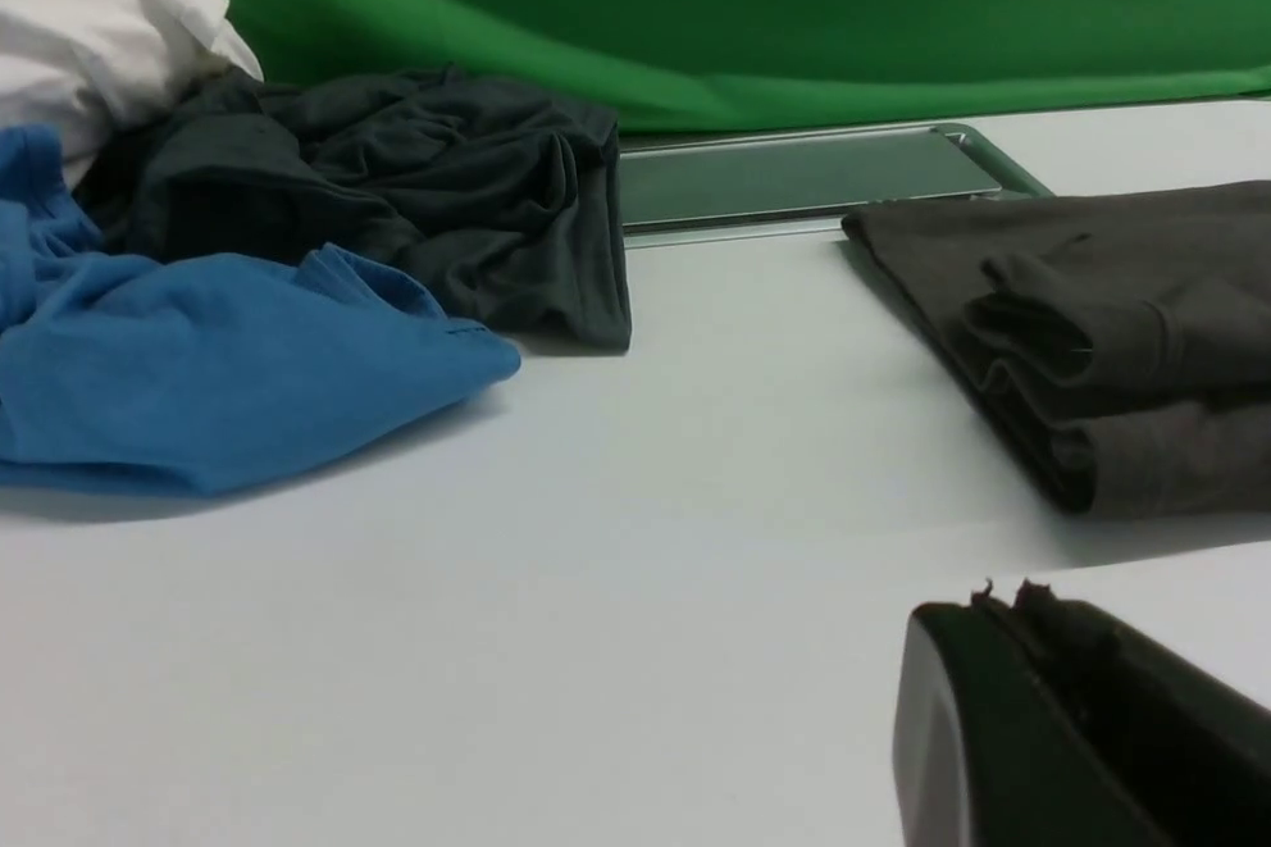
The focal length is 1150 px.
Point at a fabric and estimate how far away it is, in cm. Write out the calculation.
Position in the image: (441, 169)
Opposite edges: (142, 130), (620, 228)
Size in the image = sqrt((620 - 142)^2 + (228 - 130)^2) = 488 px
True size ≈ 21.9 cm
Depth = focal length * true size / size in the image = 1150 * 21.9 / 488 = 51.6 cm
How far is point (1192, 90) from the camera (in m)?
0.672
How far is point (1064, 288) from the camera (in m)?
0.382
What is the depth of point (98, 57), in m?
0.485
